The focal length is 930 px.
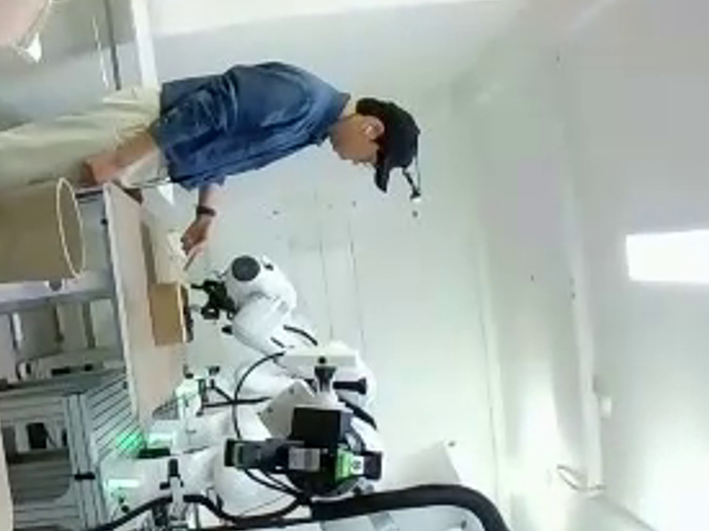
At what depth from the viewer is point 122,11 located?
4.118m

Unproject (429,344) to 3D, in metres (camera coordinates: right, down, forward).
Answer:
(0.455, 0.462, 5.640)

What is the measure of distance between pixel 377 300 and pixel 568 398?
146.3 centimetres

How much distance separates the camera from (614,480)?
403.7 cm

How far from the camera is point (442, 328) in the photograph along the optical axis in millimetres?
5641

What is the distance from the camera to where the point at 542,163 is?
472.9 centimetres

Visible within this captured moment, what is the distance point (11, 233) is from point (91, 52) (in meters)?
3.696

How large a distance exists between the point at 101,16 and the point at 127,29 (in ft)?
0.709

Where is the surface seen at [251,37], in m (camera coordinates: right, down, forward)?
(-0.496, -1.189, 4.763)

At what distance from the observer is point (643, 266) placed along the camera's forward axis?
11.913ft

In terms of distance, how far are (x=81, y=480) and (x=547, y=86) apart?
122.60 inches

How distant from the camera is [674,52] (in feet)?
10.435

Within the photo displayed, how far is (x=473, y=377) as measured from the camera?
565.5cm

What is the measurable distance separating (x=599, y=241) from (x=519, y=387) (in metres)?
1.544

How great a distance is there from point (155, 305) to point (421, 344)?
3.162m

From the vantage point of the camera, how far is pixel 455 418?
5663 mm

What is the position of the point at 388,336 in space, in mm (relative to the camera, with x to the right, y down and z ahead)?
(205, 418, 5631)

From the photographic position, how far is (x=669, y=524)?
3455mm
